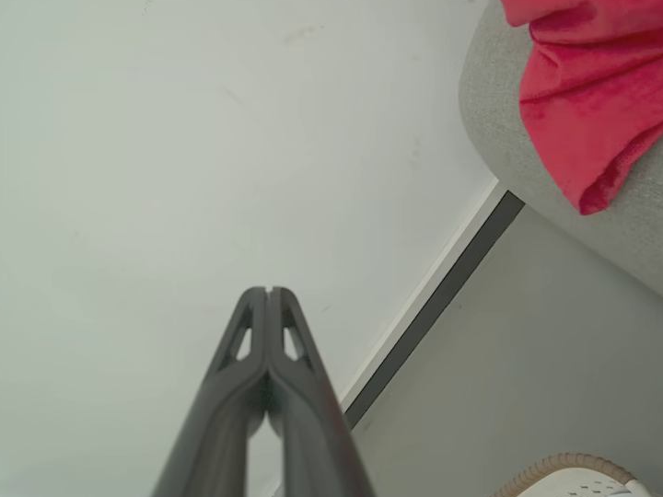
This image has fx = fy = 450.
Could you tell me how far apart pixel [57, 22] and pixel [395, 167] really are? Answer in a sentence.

Pixel [57, 22] and pixel [395, 167] sit about 480 millimetres from each other.

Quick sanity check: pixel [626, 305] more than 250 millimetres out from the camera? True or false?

true

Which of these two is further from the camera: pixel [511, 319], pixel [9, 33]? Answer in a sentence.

In terms of distance to the camera, between pixel [511, 319] and pixel [9, 33] the larger belongs to pixel [511, 319].

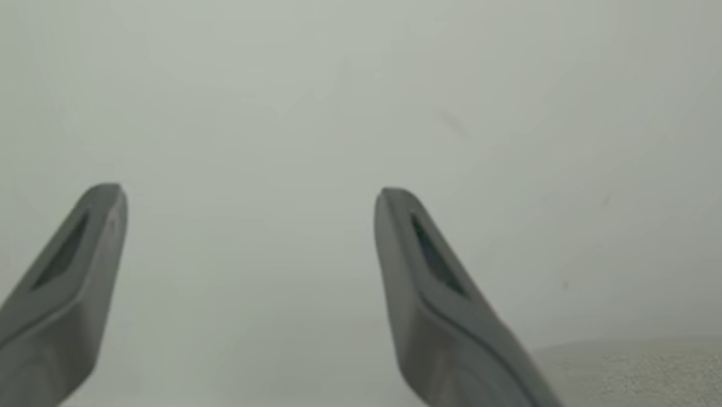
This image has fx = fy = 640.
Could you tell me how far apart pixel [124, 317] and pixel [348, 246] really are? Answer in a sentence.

Pixel [124, 317] and pixel [348, 246] sit about 281 millimetres from each other.

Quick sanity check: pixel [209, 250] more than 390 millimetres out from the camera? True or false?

true

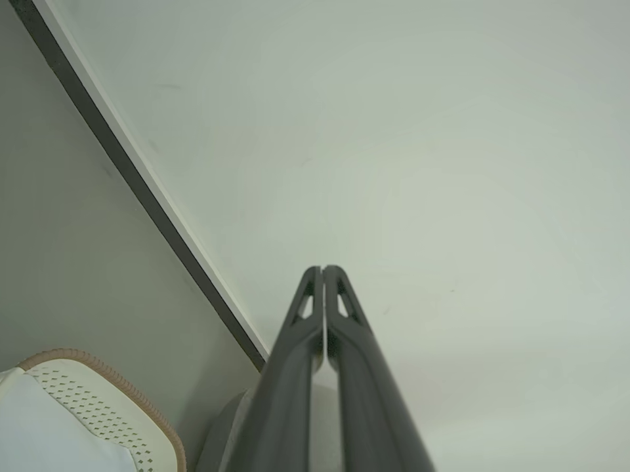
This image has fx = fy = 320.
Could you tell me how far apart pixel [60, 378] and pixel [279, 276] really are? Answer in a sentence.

Pixel [60, 378] and pixel [279, 276] sit about 475 millimetres from each other.

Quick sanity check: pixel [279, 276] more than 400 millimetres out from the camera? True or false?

true

